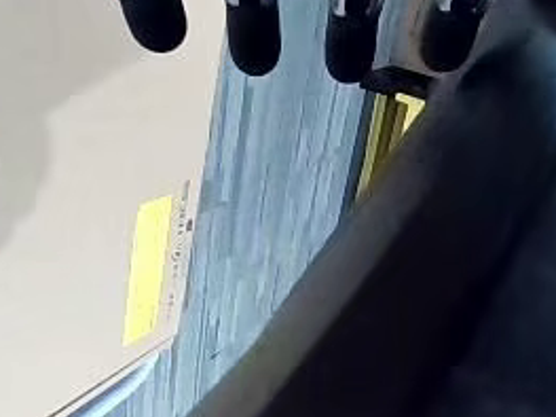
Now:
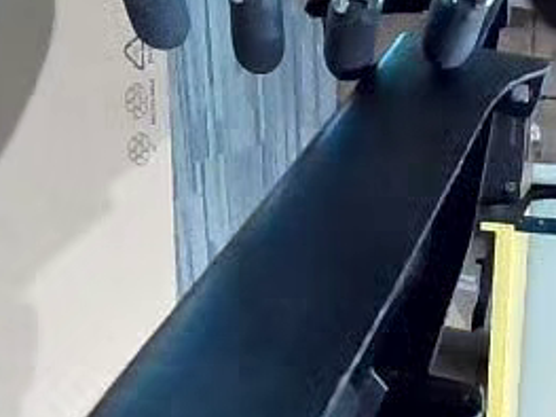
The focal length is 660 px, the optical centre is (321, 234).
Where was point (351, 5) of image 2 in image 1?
on the gripper
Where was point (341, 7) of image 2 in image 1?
on the gripper
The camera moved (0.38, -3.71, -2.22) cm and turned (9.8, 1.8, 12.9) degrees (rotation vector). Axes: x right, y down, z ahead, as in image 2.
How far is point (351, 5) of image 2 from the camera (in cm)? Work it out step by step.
Same point in image 1: it moves with the camera, so can't triangulate
Depth ≈ 14.4 cm
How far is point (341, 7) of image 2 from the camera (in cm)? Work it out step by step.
Same point in image 1: it moves with the camera, so can't triangulate
Depth ≈ 14.7 cm
